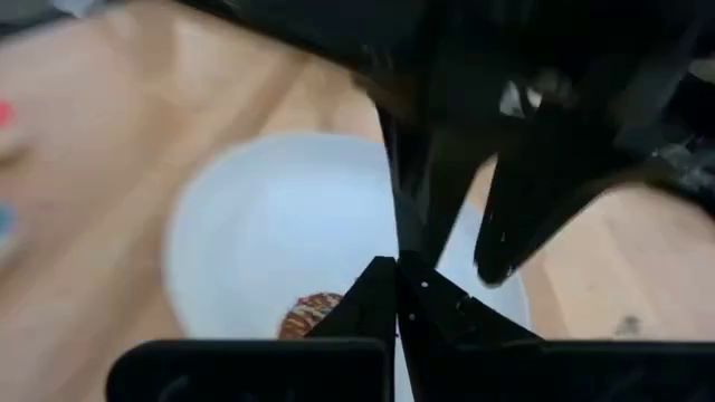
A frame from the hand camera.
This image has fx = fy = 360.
Need to know if point (136, 101) is further from the camera than point (131, 264). Return a boolean.
Answer: true
Given point (256, 310) and point (540, 151), return the one closer to the camera.
Answer: point (540, 151)
Would you say point (508, 54) or point (497, 270) is farther from the camera?
Answer: point (497, 270)
Please report the distance between the lens and point (404, 54). Measure in inches. Just the number.
Answer: 3.3
What distance is there between point (131, 264) and point (497, 270) (inches)? Just the number.
Answer: 6.4
